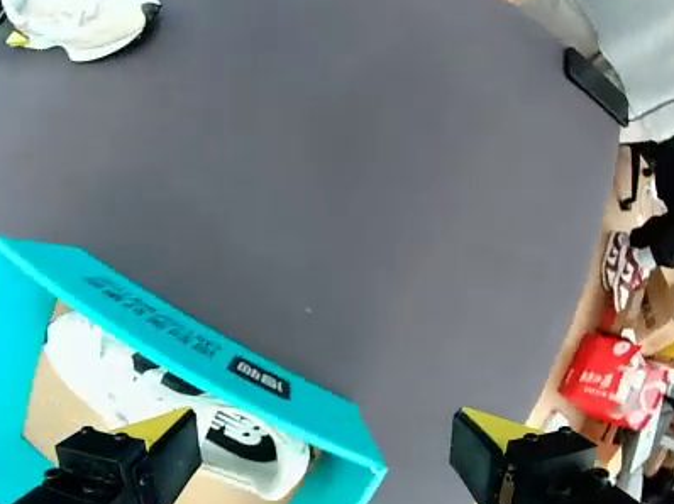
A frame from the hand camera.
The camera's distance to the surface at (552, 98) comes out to 17 in.
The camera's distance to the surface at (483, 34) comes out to 17 in.
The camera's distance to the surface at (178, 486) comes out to 3 in.
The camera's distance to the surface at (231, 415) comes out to 12 in.
